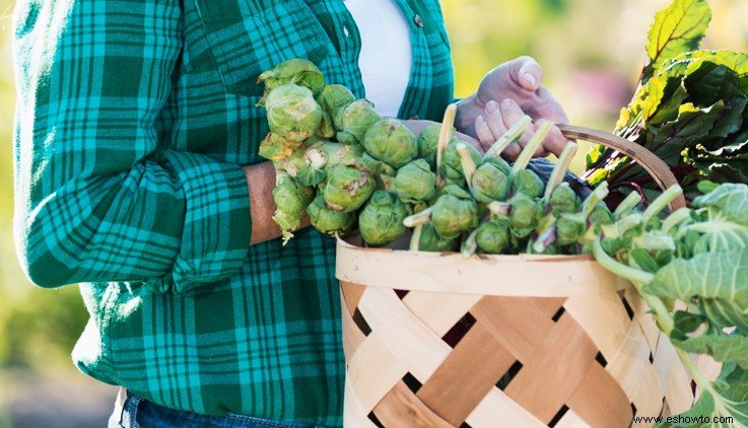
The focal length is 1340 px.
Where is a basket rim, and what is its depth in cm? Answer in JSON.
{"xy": [475, 272], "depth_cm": 118.1}
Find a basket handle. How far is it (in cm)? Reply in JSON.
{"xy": [632, 153], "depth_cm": 129.9}
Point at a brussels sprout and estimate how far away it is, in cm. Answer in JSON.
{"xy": [290, 203], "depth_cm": 128.9}
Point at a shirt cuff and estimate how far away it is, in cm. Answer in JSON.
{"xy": [208, 222], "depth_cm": 136.2}
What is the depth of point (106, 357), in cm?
147.3
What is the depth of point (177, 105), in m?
1.419
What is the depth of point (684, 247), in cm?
114.3
